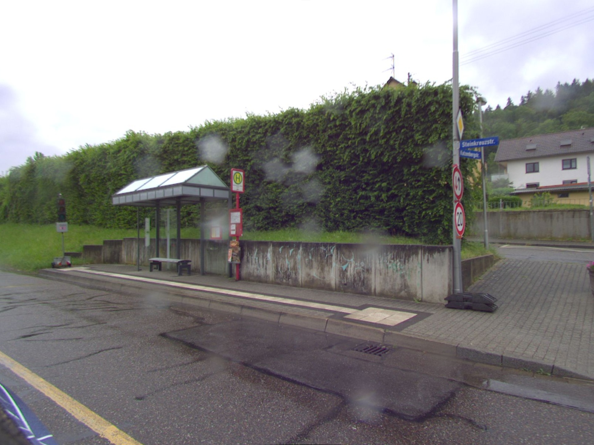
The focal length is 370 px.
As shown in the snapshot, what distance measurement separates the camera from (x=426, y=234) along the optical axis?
9.29 meters

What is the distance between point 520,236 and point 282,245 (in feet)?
37.6

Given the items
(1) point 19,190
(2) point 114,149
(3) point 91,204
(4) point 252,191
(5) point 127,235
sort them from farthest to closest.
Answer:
(1) point 19,190, (3) point 91,204, (2) point 114,149, (5) point 127,235, (4) point 252,191

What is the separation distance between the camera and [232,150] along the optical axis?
13.3m

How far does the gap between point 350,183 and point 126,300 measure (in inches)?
490

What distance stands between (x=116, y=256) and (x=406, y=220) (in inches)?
493

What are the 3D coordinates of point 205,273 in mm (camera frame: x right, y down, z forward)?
(-2888, 1550, 11784)

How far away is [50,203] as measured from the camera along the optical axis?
2412 centimetres

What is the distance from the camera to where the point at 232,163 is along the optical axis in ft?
44.4

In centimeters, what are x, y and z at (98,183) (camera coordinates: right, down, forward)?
(-1014, -198, 1931)

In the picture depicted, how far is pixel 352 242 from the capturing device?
26.2 feet

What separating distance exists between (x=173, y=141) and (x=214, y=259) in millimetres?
6397

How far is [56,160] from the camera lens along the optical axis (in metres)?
24.6

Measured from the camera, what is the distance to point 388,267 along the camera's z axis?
738 centimetres

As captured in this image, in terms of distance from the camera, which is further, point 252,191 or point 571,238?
point 571,238

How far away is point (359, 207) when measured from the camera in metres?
10.3

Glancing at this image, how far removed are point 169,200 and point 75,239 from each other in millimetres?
10597

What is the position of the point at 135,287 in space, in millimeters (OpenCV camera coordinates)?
(-4192, 1664, 9802)

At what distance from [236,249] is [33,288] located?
6.06m

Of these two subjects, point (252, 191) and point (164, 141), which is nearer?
point (252, 191)

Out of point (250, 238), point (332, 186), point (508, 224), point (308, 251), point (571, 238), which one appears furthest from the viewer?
point (508, 224)

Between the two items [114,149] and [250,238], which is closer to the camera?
[250,238]

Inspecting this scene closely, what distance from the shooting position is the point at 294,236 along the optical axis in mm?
10593
